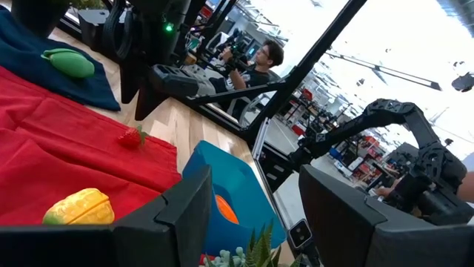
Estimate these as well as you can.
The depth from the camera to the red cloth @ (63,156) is 11.3in.
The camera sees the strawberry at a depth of 15.4in.
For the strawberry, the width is 1.5in.
